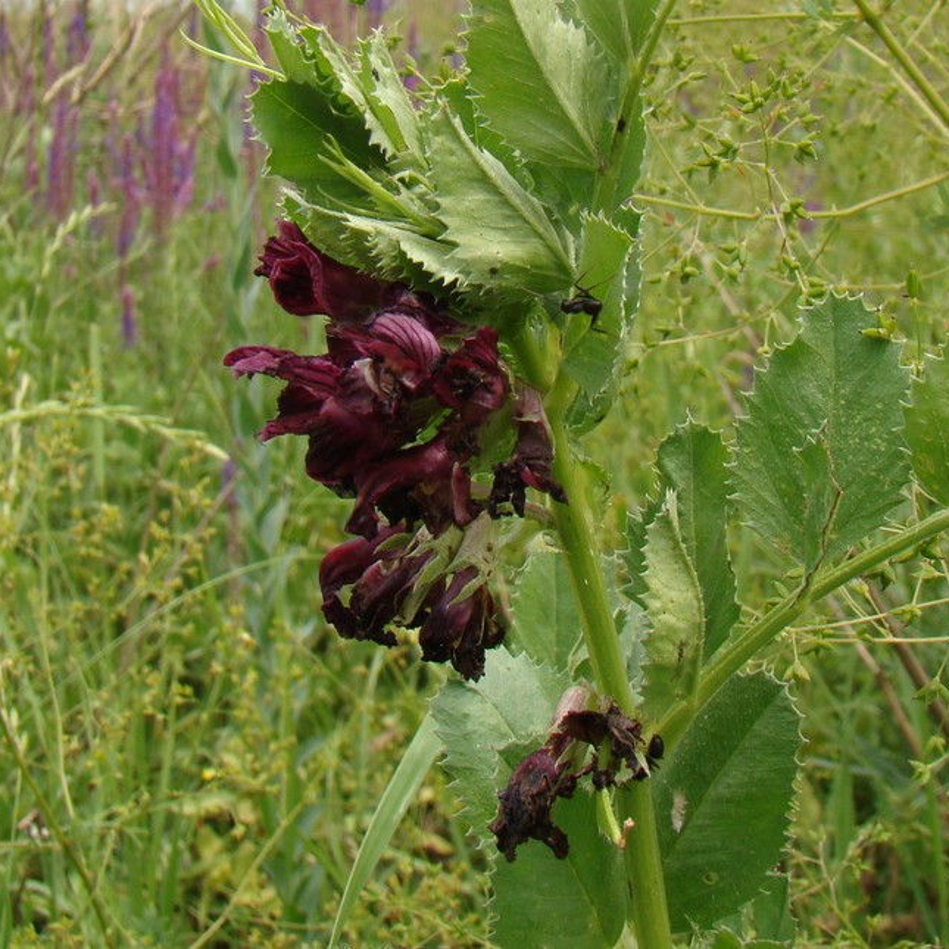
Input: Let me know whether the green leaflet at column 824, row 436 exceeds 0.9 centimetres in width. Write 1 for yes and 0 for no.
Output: 1
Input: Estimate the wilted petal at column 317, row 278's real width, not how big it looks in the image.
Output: 0.8 centimetres
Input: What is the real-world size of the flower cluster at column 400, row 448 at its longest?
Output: 6.0 centimetres
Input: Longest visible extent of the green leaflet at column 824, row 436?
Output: 3.7 centimetres
